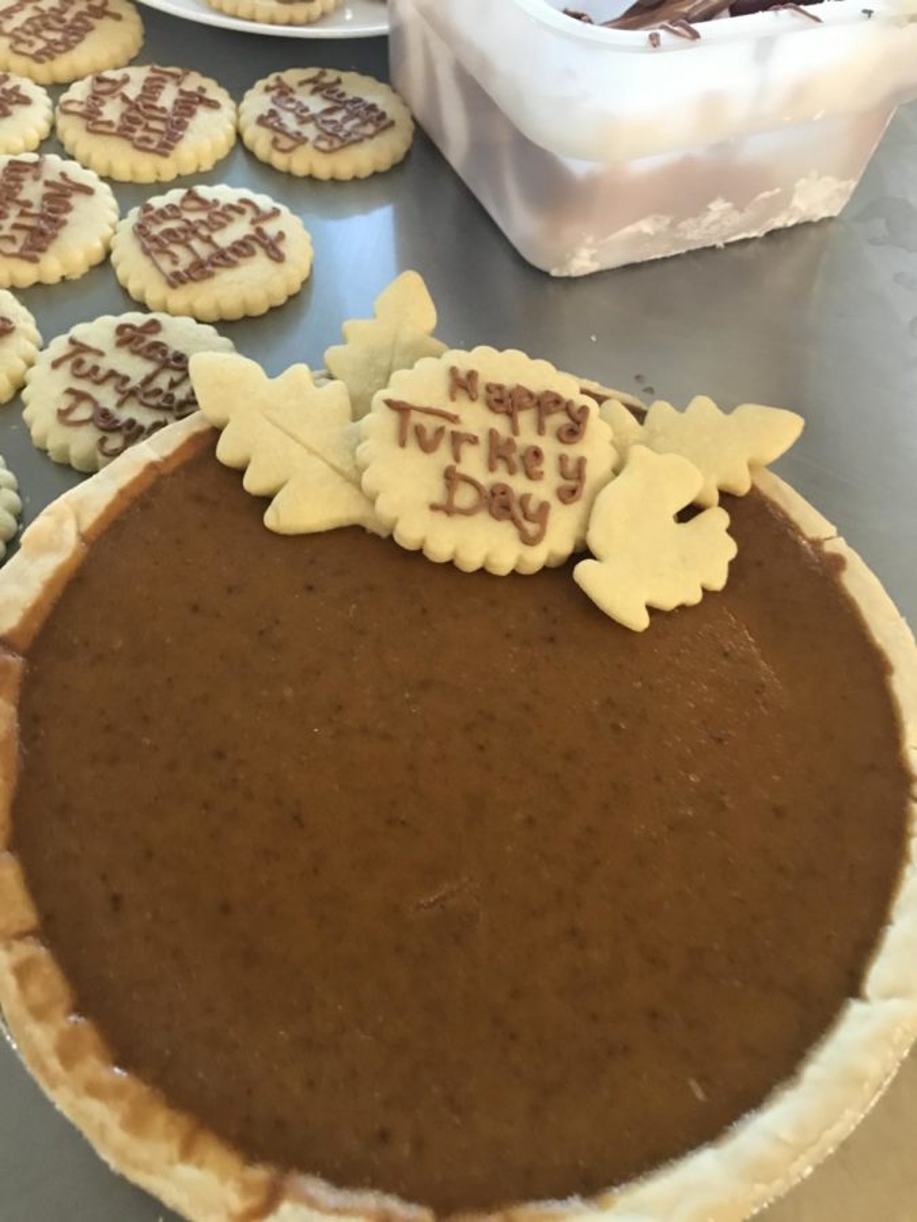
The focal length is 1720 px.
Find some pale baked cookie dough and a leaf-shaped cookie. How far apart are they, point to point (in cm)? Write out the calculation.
Pale baked cookie dough: pixel (114, 386), depth: about 53.6 cm
Leaf-shaped cookie: pixel (285, 441), depth: about 46.8 cm
Offset across the image: about 6.5 cm
Depth offset = 53.6 - 46.8 = 6.8 cm
Total distance = sqrt(offset across the image^2 + depth offset^2) = sqrt(6.5^2 + 6.8^2) = 9.4 cm
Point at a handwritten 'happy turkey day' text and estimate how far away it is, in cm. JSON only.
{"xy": [503, 451], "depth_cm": 46.9}
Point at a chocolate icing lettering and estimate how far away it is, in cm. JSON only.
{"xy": [141, 107], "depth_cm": 64.0}
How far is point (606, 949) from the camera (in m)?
0.41
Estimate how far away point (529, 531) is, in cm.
45.8
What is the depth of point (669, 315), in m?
0.61
